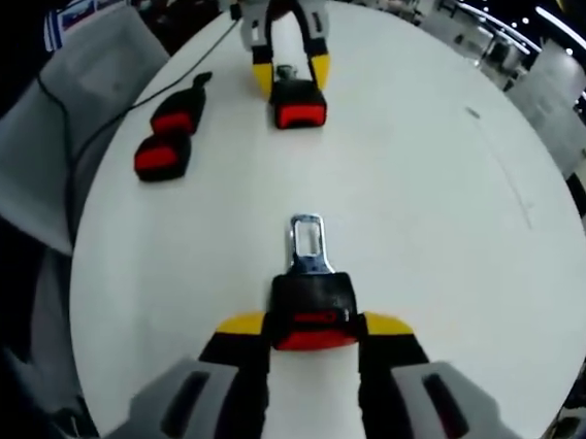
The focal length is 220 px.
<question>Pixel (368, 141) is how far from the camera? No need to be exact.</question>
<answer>21 centimeters</answer>
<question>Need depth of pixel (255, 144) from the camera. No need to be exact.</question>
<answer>20 centimeters</answer>
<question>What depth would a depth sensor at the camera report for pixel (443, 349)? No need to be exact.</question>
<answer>12 centimeters</answer>
